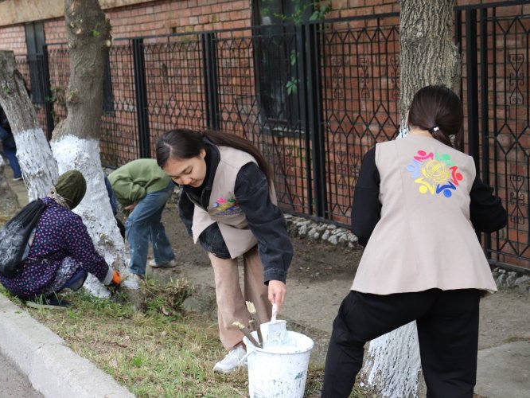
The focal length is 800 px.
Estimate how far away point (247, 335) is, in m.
3.518
